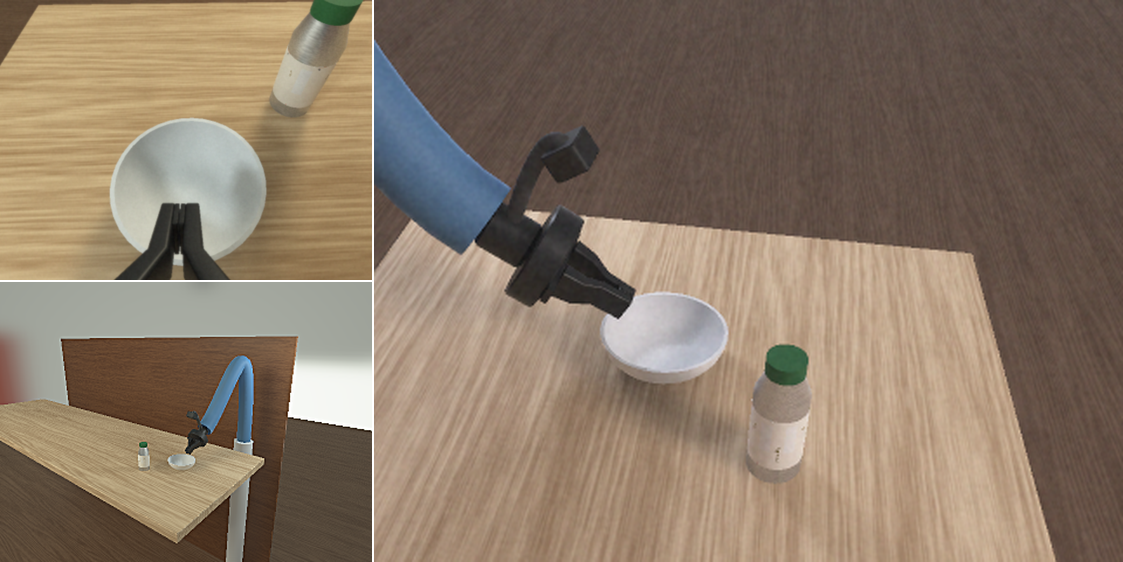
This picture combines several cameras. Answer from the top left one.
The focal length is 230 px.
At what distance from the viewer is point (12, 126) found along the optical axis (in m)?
0.240

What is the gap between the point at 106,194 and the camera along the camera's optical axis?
0.195 meters

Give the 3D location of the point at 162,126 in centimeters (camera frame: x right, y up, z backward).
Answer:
(-1.8, 1.1, -18.7)

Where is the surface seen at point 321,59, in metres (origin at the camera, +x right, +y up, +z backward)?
(0.103, 0.061, -0.168)

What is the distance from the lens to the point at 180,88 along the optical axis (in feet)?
0.841

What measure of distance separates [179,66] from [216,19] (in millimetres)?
111

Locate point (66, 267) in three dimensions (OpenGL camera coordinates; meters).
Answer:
(-0.084, -0.089, -0.167)

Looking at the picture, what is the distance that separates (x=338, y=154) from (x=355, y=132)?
35 millimetres

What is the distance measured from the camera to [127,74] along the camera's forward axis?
27.3cm

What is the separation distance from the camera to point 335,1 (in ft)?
0.473

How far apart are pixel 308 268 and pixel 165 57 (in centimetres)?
25.7

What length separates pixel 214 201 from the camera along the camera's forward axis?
0.594 feet

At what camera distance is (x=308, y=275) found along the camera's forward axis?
0.152 metres

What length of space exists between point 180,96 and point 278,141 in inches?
4.39

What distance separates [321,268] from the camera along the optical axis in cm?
15.4

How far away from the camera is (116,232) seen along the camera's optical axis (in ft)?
0.582

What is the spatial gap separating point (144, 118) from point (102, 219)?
0.332ft
